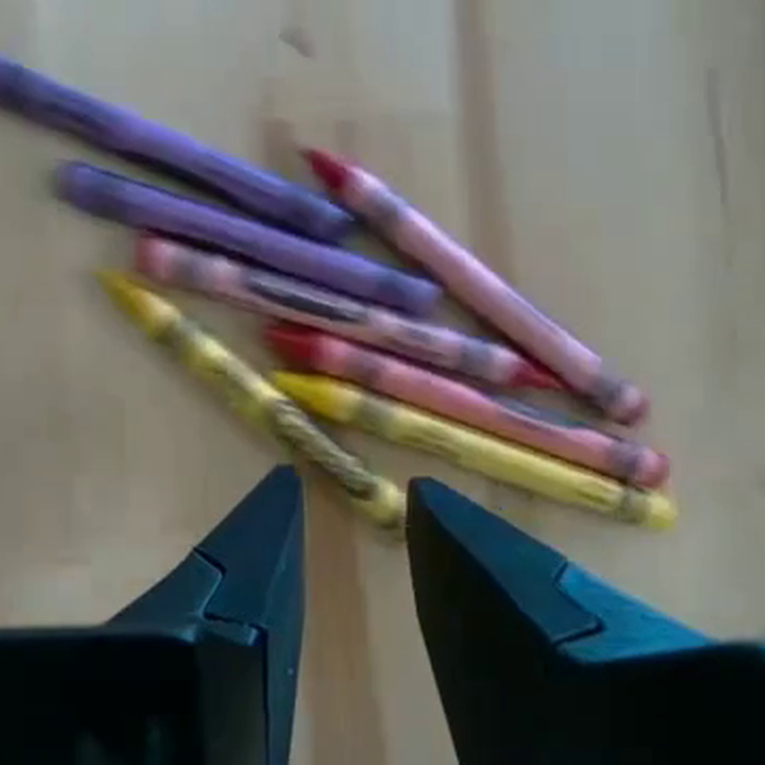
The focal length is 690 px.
[request] If the purple crayon at (9,86) is struck on the side facing toward the red crayon at (538,428), which way does it get knocked from the camera's view, left or right?
1) left
2) right
[reply] 1) left
[request] To avoid crossing, the arm entering from the image's left edge should take which object, the purple crayon at (9,86) or the red crayon at (538,428)?
1) the purple crayon
2) the red crayon
[reply] 1) the purple crayon
